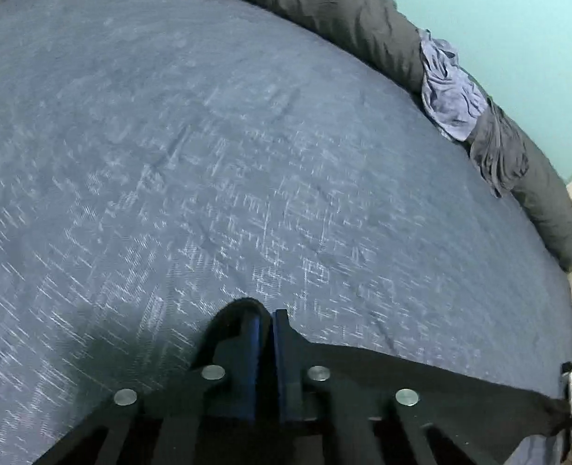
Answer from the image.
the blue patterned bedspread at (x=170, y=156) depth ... 0.206 meters
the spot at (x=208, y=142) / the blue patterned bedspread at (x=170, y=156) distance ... 0.040 meters
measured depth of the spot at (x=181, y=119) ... 0.232 meters
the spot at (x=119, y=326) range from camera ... 0.133 meters
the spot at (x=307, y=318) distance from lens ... 0.196 meters
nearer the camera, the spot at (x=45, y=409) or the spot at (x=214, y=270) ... the spot at (x=45, y=409)
